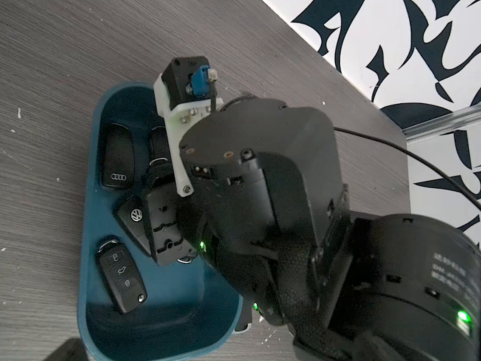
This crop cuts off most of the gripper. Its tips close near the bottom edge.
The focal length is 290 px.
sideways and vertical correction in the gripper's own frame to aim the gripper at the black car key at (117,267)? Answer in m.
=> It's 0.098 m to the left and 0.102 m down in the gripper's frame.
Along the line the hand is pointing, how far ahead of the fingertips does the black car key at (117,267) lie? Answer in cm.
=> It's 16.1 cm.
